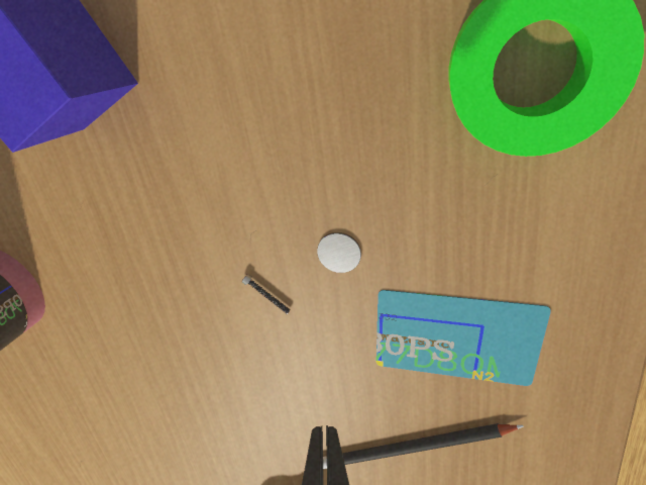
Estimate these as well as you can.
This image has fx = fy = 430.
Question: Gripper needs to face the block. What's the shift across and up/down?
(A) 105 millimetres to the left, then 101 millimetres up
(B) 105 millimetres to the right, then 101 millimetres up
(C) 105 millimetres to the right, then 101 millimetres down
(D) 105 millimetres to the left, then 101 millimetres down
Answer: A

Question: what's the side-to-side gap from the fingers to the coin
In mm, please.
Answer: 10 millimetres to the right.

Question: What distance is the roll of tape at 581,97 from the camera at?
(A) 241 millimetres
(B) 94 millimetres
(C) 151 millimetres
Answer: C

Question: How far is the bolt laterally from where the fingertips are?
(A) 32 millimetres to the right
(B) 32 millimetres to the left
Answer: B

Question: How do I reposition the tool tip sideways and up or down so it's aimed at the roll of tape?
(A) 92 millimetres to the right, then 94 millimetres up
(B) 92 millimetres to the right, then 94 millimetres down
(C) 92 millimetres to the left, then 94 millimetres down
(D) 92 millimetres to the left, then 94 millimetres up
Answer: A

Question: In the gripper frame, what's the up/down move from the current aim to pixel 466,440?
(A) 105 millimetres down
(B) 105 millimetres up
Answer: A

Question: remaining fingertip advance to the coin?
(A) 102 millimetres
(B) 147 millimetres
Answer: A

